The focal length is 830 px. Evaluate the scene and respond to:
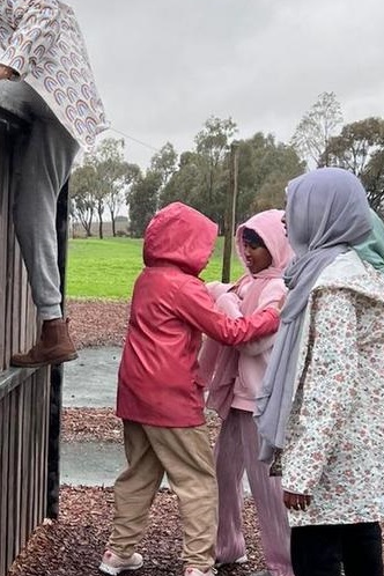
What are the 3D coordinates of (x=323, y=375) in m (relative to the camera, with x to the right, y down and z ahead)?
(0.43, 0.29, 2.77)

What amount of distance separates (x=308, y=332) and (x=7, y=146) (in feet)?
4.39

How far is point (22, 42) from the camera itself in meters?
2.76

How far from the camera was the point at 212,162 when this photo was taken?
5687cm

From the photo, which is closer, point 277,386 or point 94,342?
point 277,386

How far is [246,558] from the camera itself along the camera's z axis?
4236mm

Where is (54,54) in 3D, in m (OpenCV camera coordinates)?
(-0.49, -0.83, 2.98)

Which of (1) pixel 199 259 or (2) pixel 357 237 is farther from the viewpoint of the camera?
(1) pixel 199 259

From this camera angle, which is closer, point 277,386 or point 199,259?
point 277,386

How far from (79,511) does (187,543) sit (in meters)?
1.36

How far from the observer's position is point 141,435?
12.4ft

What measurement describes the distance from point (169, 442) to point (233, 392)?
41cm

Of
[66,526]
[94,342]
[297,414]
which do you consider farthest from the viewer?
[94,342]

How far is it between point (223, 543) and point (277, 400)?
4.69 feet

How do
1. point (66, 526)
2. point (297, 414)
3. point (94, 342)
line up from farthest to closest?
point (94, 342)
point (66, 526)
point (297, 414)

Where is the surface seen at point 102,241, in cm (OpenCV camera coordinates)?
(-744, -388, 6887)

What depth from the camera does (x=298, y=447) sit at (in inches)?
109

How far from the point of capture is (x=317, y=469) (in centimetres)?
275

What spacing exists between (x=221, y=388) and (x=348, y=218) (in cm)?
126

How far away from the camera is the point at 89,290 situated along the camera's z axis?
2553 cm

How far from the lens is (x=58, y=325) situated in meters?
3.35

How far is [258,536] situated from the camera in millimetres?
4702

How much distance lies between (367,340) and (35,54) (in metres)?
1.49
